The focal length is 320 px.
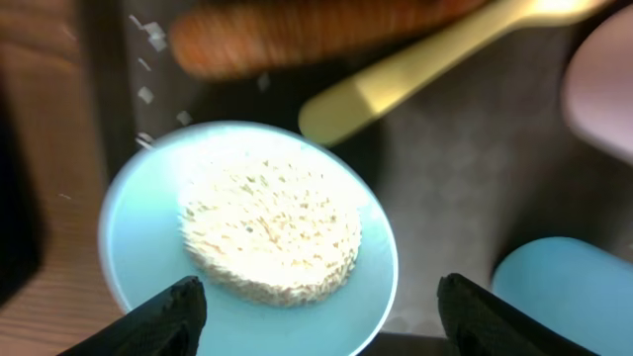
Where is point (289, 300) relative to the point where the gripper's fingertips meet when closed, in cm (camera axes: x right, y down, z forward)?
(-1.5, 3.1, 7.7)

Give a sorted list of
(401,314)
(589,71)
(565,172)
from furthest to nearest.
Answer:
(401,314), (565,172), (589,71)

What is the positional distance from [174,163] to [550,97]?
0.542 ft

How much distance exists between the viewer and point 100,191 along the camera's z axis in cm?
17.6

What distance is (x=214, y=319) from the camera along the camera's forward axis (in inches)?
6.35

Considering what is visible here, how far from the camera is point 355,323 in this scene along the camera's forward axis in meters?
0.146

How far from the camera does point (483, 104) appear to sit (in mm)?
145

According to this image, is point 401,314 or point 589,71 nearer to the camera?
point 589,71

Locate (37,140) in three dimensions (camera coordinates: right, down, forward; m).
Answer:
(-0.150, -0.020, 0.170)

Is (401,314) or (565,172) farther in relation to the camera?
(401,314)

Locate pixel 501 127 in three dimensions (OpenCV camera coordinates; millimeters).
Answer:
(85, -24, 148)

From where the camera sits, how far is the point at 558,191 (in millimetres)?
155

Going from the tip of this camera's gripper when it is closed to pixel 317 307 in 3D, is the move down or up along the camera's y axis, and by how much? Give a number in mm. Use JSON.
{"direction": "down", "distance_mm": 33}

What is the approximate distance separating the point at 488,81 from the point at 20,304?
0.993ft

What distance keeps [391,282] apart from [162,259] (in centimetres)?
10.5

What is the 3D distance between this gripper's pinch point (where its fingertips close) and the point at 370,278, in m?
0.058

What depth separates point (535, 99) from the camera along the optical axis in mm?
143

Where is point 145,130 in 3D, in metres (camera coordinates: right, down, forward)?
(-0.087, -0.024, 0.161)

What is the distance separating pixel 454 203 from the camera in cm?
16.1

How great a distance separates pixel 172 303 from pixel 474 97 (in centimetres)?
14.2

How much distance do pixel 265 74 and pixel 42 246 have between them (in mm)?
172

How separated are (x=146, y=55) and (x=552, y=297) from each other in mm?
205

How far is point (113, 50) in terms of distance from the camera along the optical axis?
0.489ft

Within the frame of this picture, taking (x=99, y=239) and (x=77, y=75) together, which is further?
(x=99, y=239)

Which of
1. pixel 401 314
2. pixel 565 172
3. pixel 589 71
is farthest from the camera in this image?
pixel 401 314

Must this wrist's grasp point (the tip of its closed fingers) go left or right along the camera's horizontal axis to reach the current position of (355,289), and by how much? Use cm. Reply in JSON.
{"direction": "right", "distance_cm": 1.9}

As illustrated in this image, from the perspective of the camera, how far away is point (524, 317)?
0.069 m
